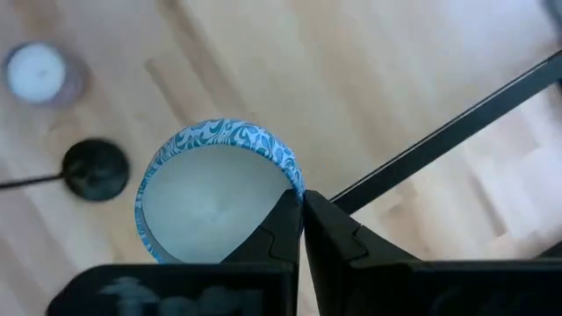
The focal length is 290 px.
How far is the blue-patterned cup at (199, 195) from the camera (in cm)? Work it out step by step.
True size: about 6.9 cm
Opposite edges: (142, 239), (277, 138)
Apparent size = sqrt((277 - 142)^2 + (239 - 138)^2) = 169 px
Distance = focal length * true size / apparent size = 290 * 6.9 / 169 = 11.8 cm
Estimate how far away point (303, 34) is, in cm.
31.7
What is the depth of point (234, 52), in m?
0.31
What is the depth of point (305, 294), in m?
0.34
